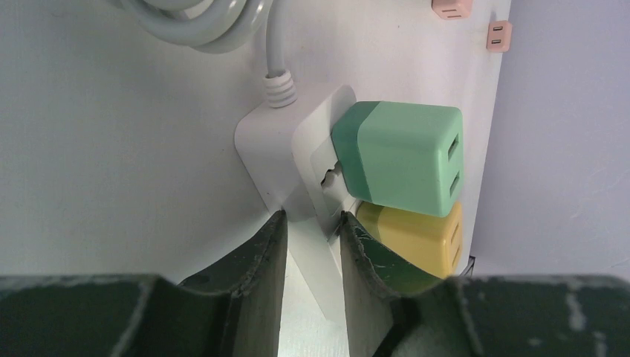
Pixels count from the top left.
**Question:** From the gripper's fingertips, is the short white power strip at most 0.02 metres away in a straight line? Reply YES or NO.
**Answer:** NO.

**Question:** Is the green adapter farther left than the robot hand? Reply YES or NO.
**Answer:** NO.

